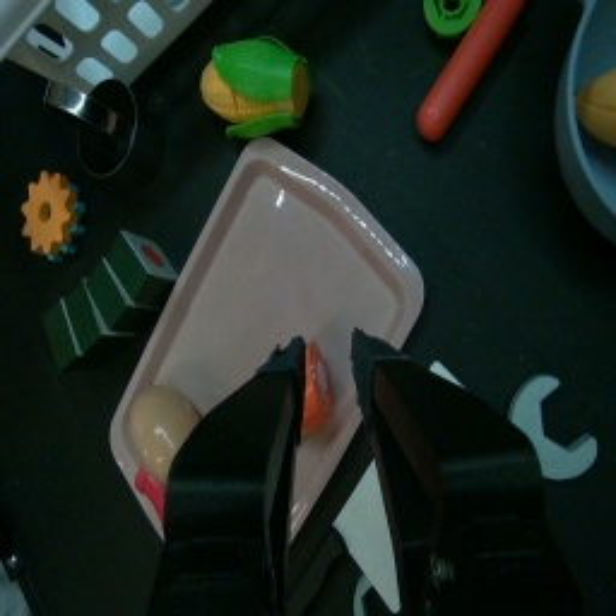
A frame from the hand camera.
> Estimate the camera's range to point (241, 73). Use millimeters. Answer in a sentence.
In this image, the depth of point (241, 73) is roughly 250 mm.
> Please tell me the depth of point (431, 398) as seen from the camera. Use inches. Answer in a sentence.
The depth of point (431, 398) is 3.6 in.
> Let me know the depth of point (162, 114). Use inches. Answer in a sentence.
Point (162, 114) lies at roughly 12.6 in from the camera.
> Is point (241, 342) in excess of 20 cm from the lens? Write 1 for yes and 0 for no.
1
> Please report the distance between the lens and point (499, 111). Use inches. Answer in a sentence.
Point (499, 111) lies at roughly 9.2 in from the camera.
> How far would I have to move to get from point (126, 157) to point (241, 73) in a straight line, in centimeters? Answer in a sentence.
The distance of point (126, 157) from point (241, 73) is about 10.7 cm.
